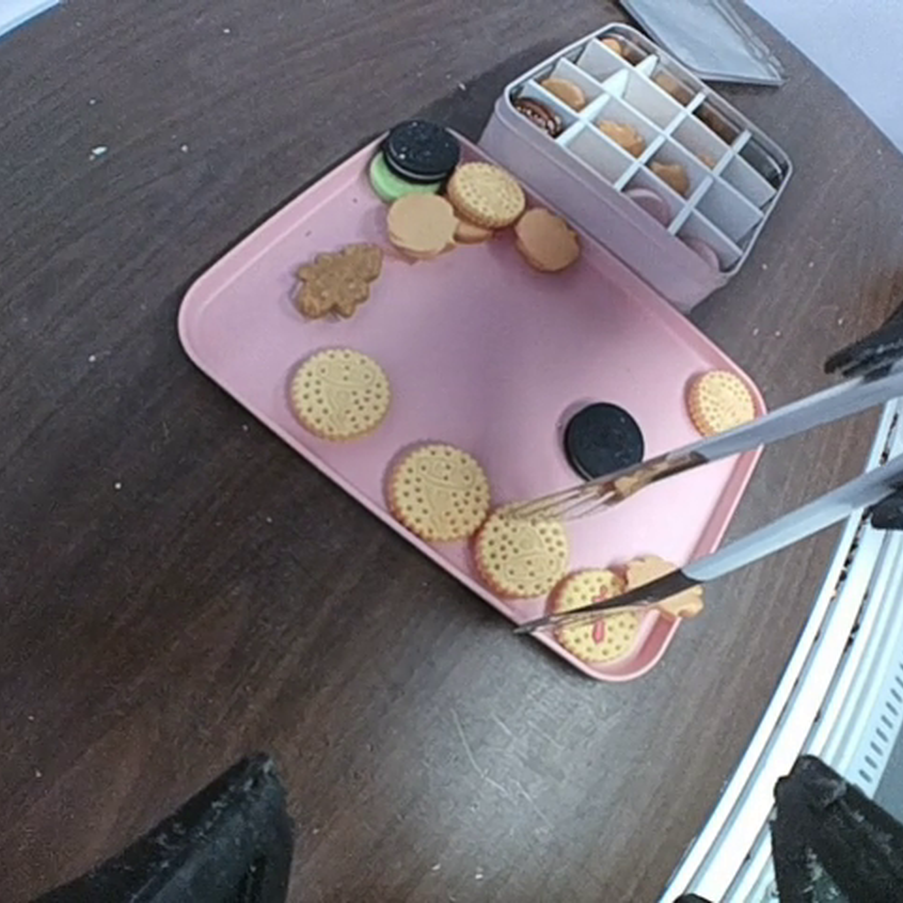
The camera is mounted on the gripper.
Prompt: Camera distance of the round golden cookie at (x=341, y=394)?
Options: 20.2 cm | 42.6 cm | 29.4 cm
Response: 29.4 cm

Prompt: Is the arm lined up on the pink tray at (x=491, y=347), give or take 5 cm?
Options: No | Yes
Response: Yes

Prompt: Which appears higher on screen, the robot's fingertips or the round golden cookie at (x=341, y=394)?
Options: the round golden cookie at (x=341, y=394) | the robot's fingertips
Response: the round golden cookie at (x=341, y=394)

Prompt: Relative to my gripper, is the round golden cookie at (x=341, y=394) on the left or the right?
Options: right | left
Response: left

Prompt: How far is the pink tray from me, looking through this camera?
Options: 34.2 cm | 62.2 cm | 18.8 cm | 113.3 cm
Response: 34.2 cm

